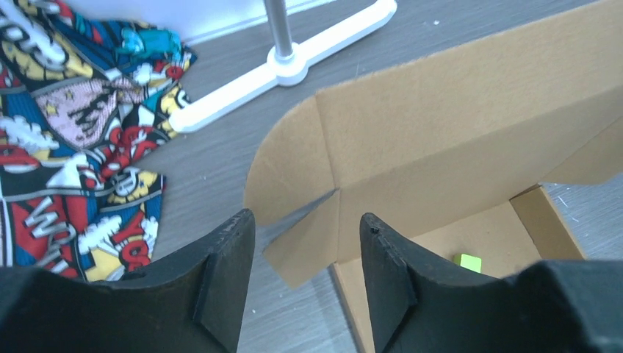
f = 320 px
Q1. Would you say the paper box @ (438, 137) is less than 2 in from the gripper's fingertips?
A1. no

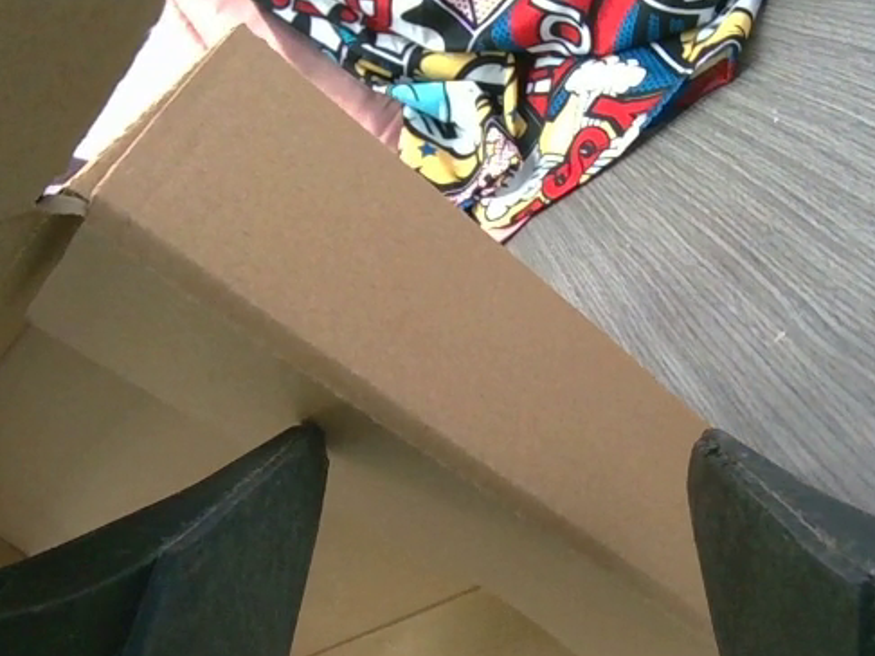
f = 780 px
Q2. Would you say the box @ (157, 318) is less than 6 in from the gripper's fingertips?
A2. yes

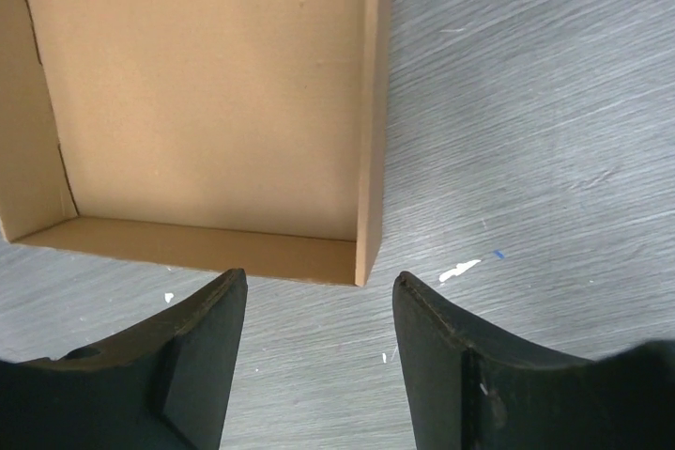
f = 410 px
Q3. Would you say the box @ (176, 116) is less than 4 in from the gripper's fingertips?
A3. no

